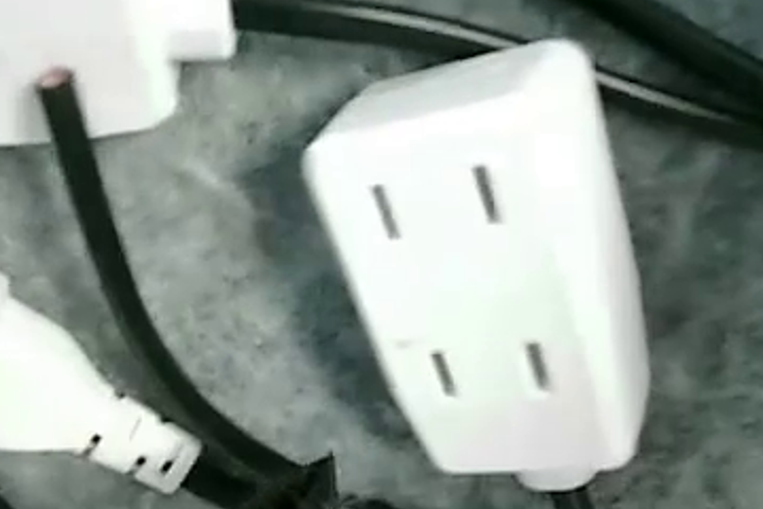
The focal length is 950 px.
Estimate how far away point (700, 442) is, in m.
0.141
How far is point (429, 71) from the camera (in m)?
0.118
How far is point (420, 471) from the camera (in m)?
0.145
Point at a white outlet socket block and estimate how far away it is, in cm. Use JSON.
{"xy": [477, 259], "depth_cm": 10.8}
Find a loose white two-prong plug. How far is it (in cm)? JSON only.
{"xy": [13, 378], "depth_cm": 13.2}
